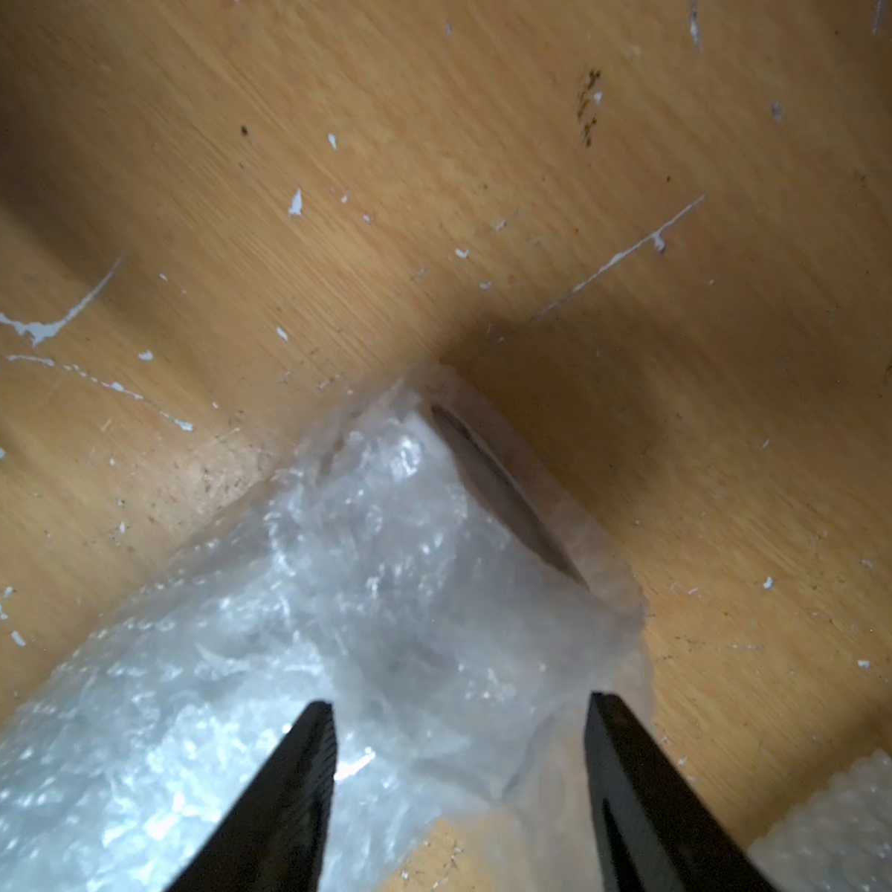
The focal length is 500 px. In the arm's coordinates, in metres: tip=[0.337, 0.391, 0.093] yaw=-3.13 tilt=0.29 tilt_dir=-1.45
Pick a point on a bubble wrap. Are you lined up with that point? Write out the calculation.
Bubble wrap: at (870, 838)
Spot straight below the gripper: (458, 551)
Gap right in the image: about 0.127 m
Gap up in the image: about -0.070 m
Image right, in the arm's axes = (cos(yaw), sin(yaw)) = (cos(-3.13), sin(-3.13)) = (-1.000, -0.012)
Image up, in the arm's axes = (-sin(yaw), cos(yaw)) = (0.012, -1.000)
Move = gap right * image right + gap up * image up = 0.127 * (-1.000, -0.012) + (-0.070) * (0.012, -1.000) = (-0.128, 0.068) m
Goal = tip + move = (0.337, 0.391) + (-0.128, 0.068) = (0.209, 0.459) m
Distance to move = sqrt((-0.128)^2 + 0.068^2) = 0.145 m
Lined up (within 0.02 m)? 0.145 >= 0.02, so no
